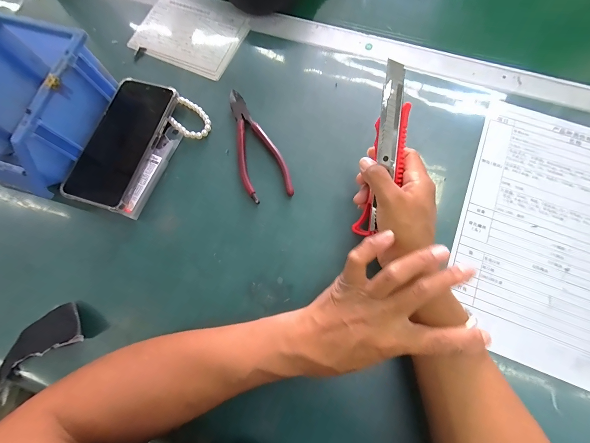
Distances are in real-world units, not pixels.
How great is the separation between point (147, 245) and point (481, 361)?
337mm

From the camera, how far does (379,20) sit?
388mm

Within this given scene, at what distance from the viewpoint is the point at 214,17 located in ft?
1.24

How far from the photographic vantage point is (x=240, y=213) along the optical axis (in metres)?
0.30

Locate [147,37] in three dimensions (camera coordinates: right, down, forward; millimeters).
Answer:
(-214, -265, 375)

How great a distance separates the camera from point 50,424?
0.607 feet

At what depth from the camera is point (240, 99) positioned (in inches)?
13.13

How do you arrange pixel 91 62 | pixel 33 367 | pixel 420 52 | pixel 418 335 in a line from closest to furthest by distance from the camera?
pixel 418 335, pixel 33 367, pixel 91 62, pixel 420 52

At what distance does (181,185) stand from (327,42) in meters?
0.28

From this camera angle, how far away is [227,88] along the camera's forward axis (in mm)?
344

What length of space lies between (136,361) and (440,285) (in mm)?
248

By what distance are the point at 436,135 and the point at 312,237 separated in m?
0.20

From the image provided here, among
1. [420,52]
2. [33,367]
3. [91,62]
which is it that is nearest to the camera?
[33,367]

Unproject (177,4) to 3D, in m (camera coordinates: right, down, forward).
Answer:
(-0.176, -0.325, 0.389)

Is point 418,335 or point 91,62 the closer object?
point 418,335

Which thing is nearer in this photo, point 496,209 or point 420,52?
point 496,209

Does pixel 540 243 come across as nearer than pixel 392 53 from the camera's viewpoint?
Yes

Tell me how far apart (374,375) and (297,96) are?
0.34 meters

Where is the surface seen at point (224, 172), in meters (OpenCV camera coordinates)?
(-0.087, -0.060, 0.320)

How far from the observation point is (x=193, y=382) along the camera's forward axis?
0.673 ft

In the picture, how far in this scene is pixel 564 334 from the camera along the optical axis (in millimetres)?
264

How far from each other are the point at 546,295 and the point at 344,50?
382 mm

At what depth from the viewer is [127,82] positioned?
338 mm
